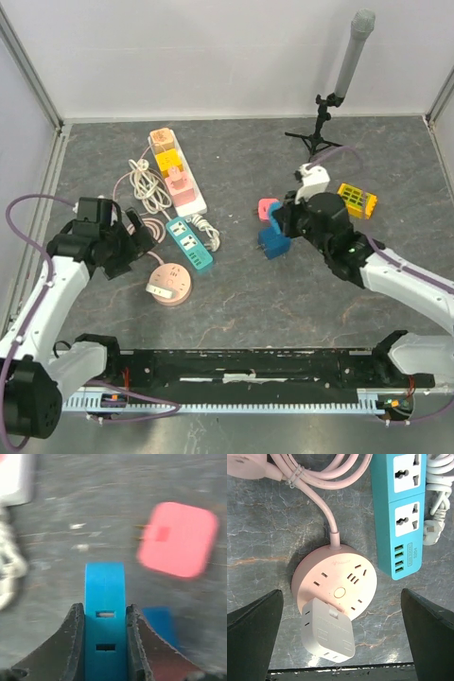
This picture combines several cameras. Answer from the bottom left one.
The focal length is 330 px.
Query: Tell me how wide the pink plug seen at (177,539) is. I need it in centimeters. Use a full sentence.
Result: The pink plug seen at (177,539) measures 6.2 cm across.
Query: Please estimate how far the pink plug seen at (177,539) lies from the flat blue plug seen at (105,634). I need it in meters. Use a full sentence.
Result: The 3D distance between the pink plug seen at (177,539) and the flat blue plug seen at (105,634) comes to 0.182 m.
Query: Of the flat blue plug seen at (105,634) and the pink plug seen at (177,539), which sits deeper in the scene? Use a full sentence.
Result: Measured from the camera, the farther of the flat blue plug seen at (105,634) and the pink plug seen at (177,539) is the pink plug.
